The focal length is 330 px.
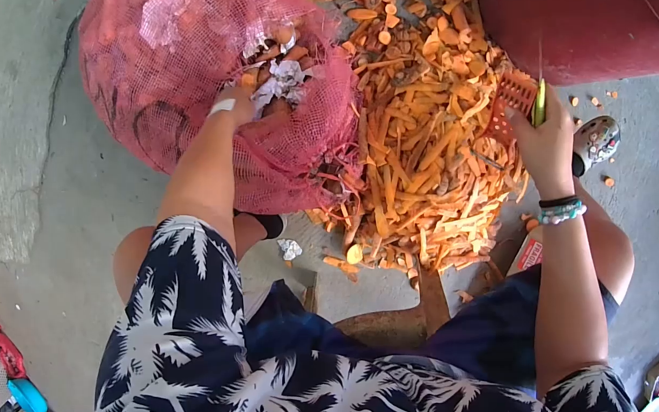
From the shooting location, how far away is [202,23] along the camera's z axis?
47.1 cm

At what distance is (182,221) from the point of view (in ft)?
0.87

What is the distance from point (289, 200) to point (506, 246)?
0.53 meters

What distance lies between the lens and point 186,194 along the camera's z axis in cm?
30.7

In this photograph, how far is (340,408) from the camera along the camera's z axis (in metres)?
0.20

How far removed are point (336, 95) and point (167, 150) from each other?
1.113ft

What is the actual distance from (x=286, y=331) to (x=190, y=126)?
0.38m

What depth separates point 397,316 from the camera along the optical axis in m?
0.48

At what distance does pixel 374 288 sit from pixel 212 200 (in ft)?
1.79

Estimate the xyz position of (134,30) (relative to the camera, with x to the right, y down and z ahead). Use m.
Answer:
(-0.349, -0.297, 0.445)

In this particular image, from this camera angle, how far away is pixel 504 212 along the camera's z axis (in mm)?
699

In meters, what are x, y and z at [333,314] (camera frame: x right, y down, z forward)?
(0.010, 0.273, 0.796)

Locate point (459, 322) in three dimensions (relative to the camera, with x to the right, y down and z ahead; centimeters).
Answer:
(17.3, 16.0, 40.1)

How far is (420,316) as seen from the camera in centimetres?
49.0

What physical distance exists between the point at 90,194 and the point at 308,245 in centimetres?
72.3

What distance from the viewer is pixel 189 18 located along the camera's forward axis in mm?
454

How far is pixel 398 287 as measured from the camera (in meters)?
0.77
